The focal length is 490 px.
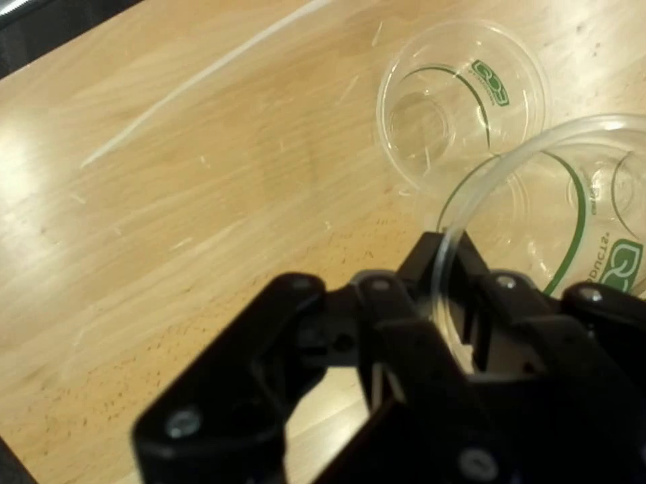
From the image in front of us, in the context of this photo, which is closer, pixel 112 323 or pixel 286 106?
pixel 286 106

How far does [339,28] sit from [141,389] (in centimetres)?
30.7

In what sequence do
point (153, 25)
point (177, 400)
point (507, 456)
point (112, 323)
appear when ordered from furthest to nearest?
point (112, 323) > point (153, 25) > point (177, 400) > point (507, 456)

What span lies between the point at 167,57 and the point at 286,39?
0.083m

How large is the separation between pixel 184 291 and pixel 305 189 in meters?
0.118

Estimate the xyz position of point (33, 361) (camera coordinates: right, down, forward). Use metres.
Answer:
(-0.212, 0.088, 0.383)

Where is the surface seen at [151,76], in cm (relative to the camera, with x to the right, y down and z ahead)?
(-11.8, -11.5, 35.1)

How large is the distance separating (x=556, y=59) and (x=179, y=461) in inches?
15.01

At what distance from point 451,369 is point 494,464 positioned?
0.023 m

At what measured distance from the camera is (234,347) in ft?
0.346

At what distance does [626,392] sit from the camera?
80mm

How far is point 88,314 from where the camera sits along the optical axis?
378mm

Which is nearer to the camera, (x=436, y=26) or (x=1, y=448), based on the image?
(x=436, y=26)

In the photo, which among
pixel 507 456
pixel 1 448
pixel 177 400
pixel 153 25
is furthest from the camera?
pixel 1 448

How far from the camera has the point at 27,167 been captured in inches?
14.15

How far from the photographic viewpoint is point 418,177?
0.368 metres

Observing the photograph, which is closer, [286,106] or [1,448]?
[286,106]

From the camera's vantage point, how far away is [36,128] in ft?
1.165

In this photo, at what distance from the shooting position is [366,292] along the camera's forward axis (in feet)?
0.418

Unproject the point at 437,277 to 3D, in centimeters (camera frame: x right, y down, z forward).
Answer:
(3.6, 1.1, 15.2)

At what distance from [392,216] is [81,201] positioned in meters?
0.224

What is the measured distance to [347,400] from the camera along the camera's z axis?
1.305 ft

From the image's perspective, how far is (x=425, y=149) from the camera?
36.5cm
